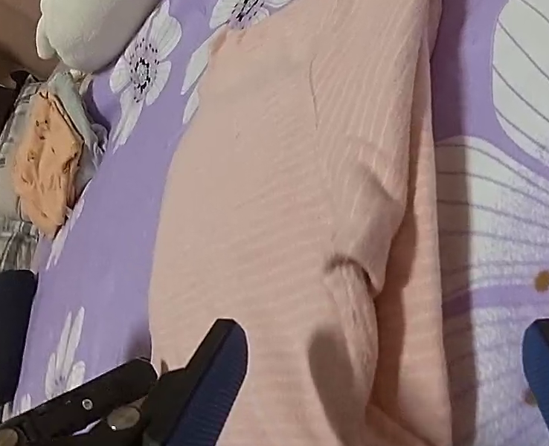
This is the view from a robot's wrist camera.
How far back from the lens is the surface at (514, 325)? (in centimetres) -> The camera is 11.2 cm from the surface at (514, 325).
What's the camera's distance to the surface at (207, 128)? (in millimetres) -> About 257 mm from the camera.
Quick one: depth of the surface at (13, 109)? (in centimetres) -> It's roughly 149.4 cm from the lens.
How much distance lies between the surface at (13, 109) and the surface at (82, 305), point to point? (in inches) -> They're about 53.4 in apart.
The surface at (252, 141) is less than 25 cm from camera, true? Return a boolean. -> true
